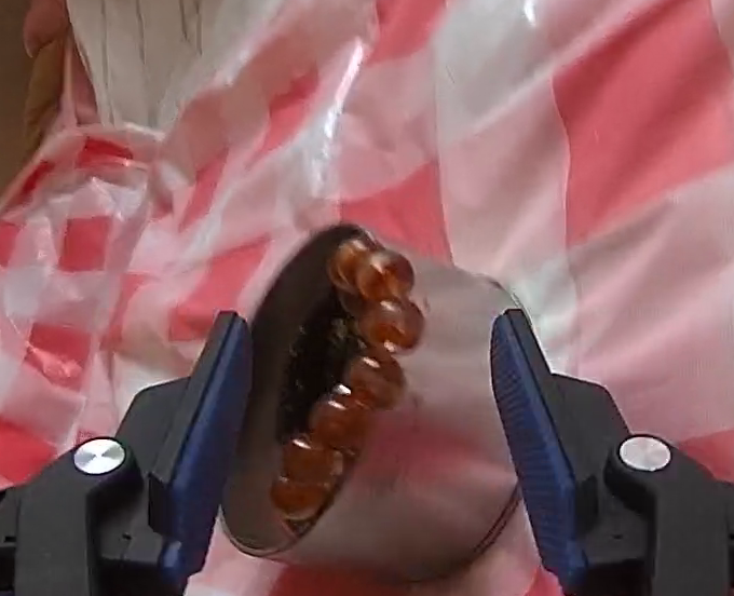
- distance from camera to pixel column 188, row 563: 7.9 cm.
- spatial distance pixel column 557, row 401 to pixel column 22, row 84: 123.6 cm.
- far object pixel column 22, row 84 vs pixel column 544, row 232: Pixel column 22, row 84.
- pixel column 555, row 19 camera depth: 17.9 cm.
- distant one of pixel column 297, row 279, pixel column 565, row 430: Pixel column 297, row 279.
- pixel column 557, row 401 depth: 9.6 cm.
